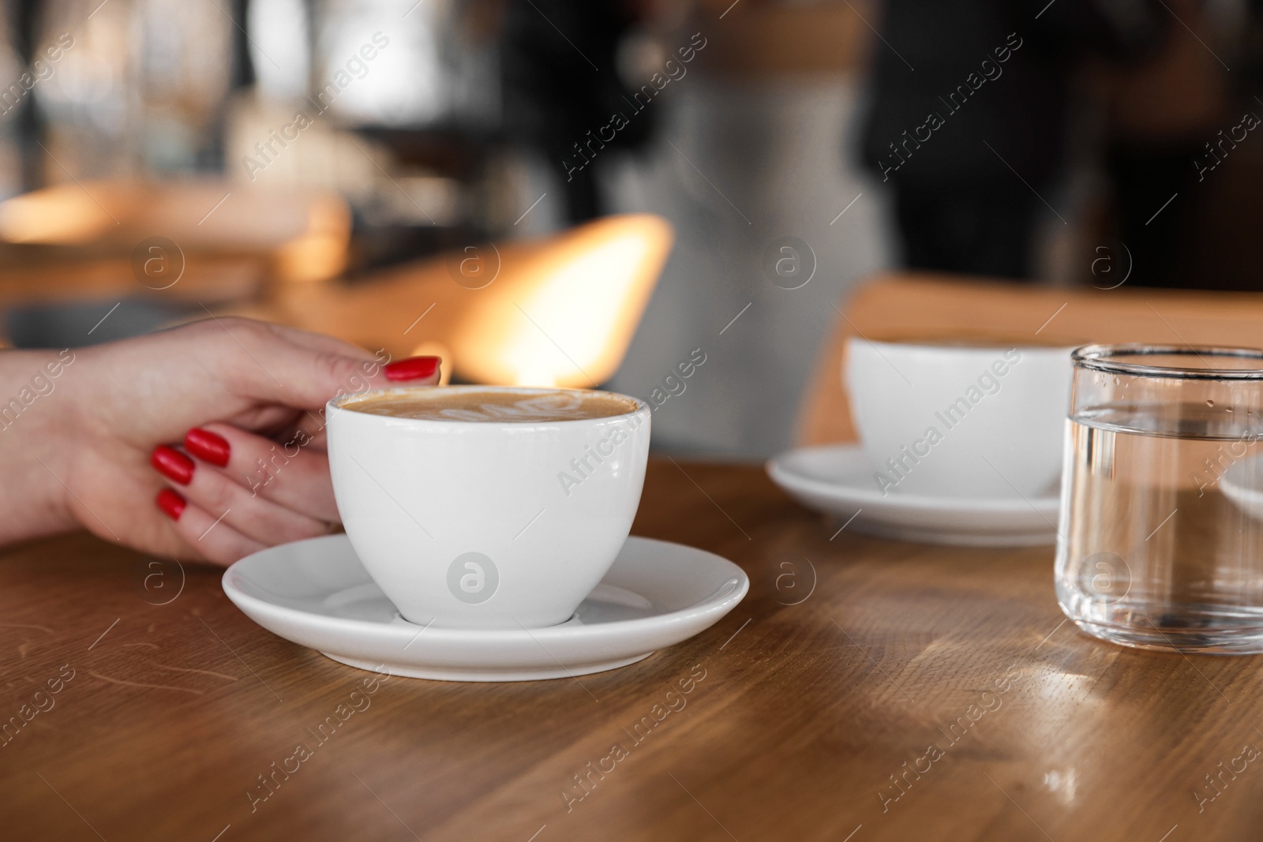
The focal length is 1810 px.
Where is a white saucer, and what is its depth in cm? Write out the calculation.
Location: (398, 645)
Edges: (235, 604), (728, 611)
Apparent span = √((728 − 235)² + (611 − 604)²) = 493 px
Real span ≈ 14.7 cm
Depth = focal length × real span ÷ apparent span = 1810 × 14.7 ÷ 493 = 54.0 cm
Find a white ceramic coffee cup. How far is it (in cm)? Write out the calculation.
Location: (485, 507)
Edges: (339, 505), (635, 510)
Apparent span = √((635 − 339)² + (510 − 505)²) = 296 px
Real span ≈ 8.9 cm
Depth = focal length × real span ÷ apparent span = 1810 × 8.9 ÷ 296 = 54.4 cm
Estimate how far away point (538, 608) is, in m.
0.557
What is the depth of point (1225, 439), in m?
0.567
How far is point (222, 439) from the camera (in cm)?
68.4
